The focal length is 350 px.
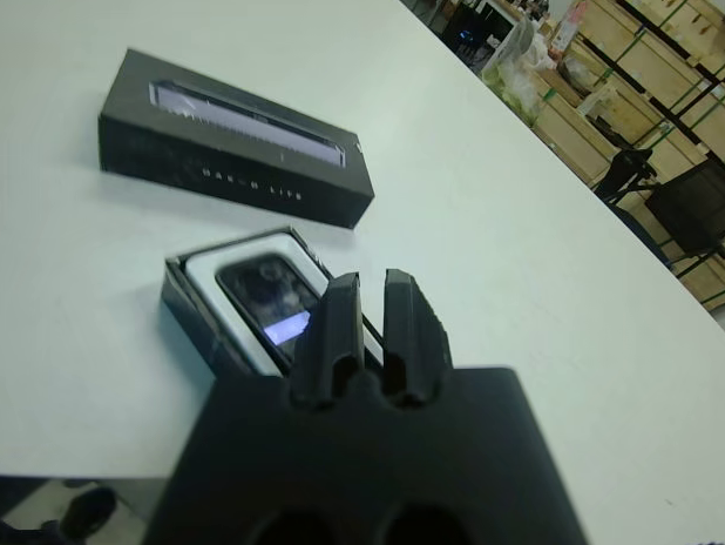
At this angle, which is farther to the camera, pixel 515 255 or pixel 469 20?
pixel 469 20

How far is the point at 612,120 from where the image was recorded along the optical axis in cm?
255.0

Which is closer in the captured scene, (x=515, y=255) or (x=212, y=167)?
(x=212, y=167)

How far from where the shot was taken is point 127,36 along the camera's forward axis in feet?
0.664

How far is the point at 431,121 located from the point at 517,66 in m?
2.526

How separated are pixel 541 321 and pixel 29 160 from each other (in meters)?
0.275

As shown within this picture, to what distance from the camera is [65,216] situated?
122 millimetres

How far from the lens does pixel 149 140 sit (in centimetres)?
13.4

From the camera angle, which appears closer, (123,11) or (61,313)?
(61,313)

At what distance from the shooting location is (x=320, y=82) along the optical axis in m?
0.288

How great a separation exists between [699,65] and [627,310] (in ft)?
9.730

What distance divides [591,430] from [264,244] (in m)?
0.204

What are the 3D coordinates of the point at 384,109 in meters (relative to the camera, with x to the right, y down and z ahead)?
(0.019, -0.143, 0.317)

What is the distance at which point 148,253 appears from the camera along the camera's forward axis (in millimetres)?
129

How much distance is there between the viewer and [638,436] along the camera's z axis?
0.208 meters

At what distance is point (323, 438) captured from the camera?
2.03 inches

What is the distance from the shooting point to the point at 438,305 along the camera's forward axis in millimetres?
190

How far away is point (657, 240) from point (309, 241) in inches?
105.09

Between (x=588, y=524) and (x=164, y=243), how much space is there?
0.718 feet

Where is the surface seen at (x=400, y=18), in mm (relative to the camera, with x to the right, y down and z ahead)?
(59, -392, 560)

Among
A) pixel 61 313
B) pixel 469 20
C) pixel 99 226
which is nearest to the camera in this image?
pixel 61 313

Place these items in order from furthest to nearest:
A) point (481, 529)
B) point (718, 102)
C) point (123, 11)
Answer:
1. point (718, 102)
2. point (123, 11)
3. point (481, 529)

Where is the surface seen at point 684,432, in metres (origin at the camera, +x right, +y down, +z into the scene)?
(0.238, 0.118, 0.238)
